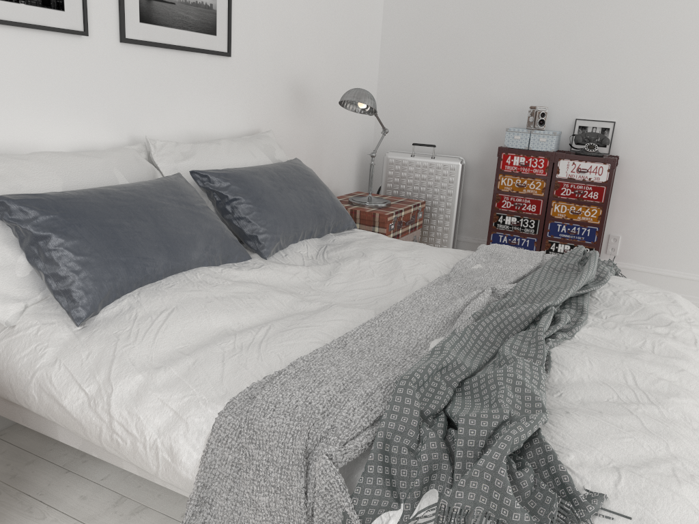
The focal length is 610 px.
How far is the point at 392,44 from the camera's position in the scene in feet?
15.2

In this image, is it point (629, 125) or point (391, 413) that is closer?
point (391, 413)

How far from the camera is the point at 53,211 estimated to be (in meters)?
1.79

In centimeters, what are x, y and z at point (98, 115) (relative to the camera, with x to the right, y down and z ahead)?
(-102, -59, 245)

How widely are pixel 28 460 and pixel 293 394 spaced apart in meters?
1.17

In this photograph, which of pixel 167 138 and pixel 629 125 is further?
pixel 629 125

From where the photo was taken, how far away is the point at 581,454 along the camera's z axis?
1268 mm

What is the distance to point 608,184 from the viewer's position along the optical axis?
389 cm

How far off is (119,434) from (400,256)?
1.41m

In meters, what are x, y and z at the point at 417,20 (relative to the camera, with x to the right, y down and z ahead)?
(0.50, -1.80, 4.50)

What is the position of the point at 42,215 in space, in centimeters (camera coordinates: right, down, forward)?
(-89, -13, 176)

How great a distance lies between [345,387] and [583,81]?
3474 millimetres

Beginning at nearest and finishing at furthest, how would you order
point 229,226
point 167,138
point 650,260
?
1. point 229,226
2. point 167,138
3. point 650,260

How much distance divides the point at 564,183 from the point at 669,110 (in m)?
0.79

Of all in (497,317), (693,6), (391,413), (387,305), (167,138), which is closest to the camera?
(391,413)

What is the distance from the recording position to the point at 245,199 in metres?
2.51

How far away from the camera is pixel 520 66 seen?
4.25 meters

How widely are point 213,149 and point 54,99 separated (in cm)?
68

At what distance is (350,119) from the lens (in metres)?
4.44

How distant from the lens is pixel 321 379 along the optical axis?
1.40 m

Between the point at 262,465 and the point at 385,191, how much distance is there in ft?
11.3

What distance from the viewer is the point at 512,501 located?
3.50 feet

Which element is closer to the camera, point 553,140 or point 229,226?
point 229,226
